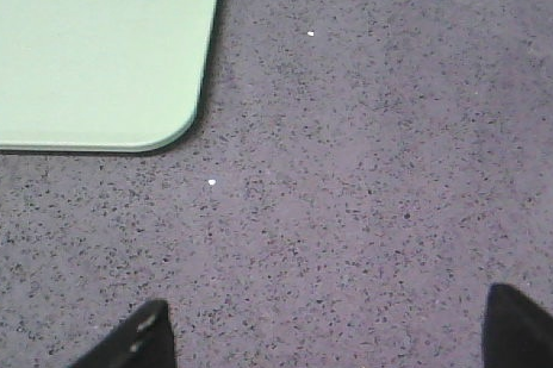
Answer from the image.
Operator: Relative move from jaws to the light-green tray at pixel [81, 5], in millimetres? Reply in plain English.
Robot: 186 mm to the left, 35 mm up and 358 mm forward from the fingertips.
